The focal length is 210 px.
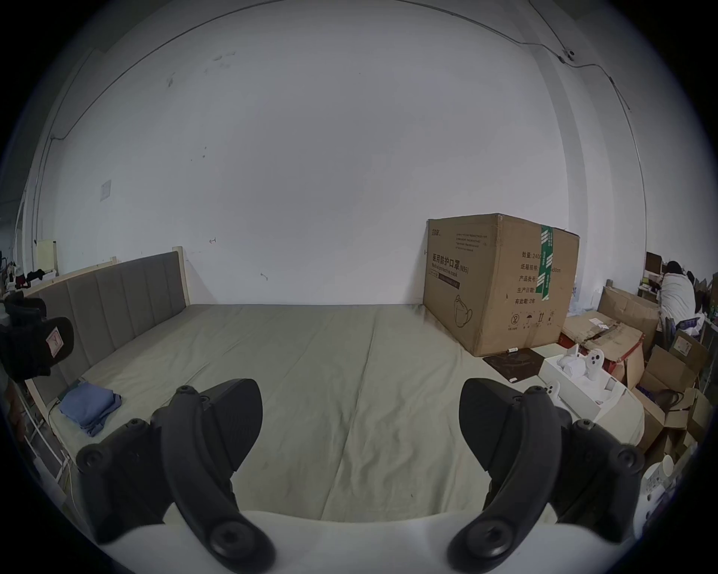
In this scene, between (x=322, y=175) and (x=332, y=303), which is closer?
(x=322, y=175)

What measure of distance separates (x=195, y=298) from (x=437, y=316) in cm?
144.9

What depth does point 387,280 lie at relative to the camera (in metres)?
1.186

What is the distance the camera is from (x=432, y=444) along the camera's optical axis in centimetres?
33.5

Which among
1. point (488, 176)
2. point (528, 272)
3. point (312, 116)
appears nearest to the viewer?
point (528, 272)

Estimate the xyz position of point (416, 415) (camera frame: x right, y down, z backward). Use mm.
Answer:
(132, 294, -420)

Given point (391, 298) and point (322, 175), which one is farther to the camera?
point (391, 298)

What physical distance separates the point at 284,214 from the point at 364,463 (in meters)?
1.108

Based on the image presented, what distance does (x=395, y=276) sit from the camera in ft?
3.881

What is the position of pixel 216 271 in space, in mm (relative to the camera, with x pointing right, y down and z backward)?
(-845, -93, -1082)

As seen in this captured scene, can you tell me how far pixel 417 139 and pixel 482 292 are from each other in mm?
923

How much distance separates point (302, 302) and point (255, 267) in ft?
1.088

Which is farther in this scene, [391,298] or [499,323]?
[391,298]

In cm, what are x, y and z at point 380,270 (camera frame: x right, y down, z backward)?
(12.2, -9.5, -116.7)

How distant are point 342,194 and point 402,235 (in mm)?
393

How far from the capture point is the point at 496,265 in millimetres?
573

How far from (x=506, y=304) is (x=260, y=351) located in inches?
33.91

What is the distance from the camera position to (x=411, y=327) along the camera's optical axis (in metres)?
0.895

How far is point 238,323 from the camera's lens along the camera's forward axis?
2.859 feet

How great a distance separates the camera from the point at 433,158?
1.015m

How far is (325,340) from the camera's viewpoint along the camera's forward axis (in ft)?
2.525

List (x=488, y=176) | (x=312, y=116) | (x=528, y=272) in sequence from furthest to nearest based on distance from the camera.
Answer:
1. (x=488, y=176)
2. (x=312, y=116)
3. (x=528, y=272)

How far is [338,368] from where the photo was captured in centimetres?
60.3
